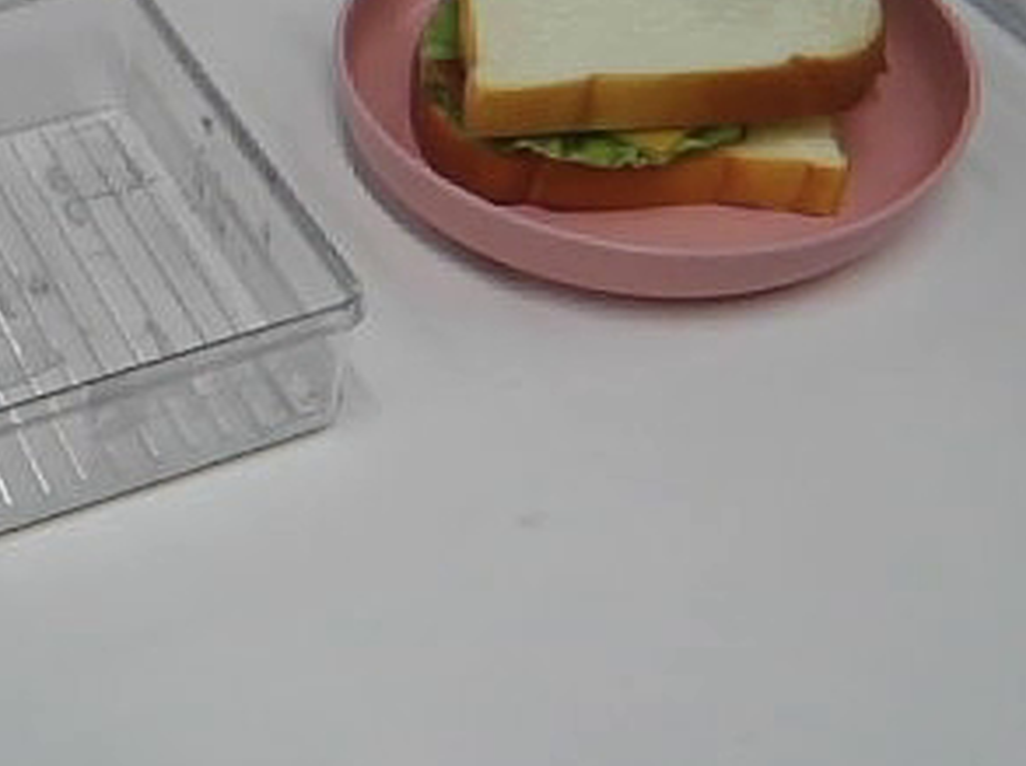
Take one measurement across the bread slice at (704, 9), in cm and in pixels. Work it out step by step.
Real size ≈ 13.0 cm
Edges: (462, 18), (875, 3)
Apparent size = √((875 - 462)² + (18 - 3)²) = 413 px
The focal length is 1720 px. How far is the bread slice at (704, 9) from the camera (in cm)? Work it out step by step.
Distance = focal length × real size / apparent size = 1720 × 13.0 / 413 = 54.1 cm
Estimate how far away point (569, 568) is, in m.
0.467
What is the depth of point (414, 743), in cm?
42.9
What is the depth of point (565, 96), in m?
0.531
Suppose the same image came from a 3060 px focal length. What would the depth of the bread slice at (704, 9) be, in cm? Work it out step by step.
Distance = focal length × real size / apparent size = 3060 × 13.0 / 413 = 96.3 cm
